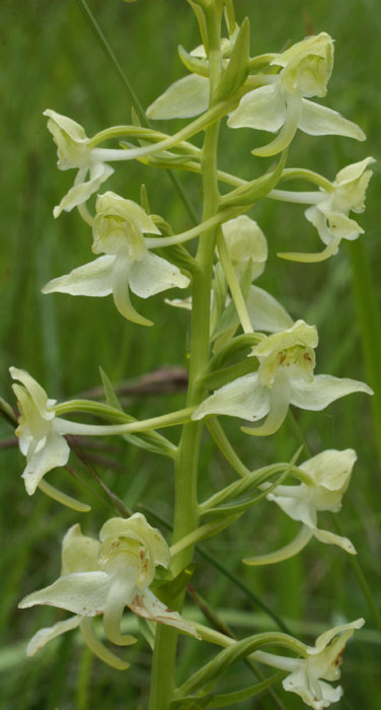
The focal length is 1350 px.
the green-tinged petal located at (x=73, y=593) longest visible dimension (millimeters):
11
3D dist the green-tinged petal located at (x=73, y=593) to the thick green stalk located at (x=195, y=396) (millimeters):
29
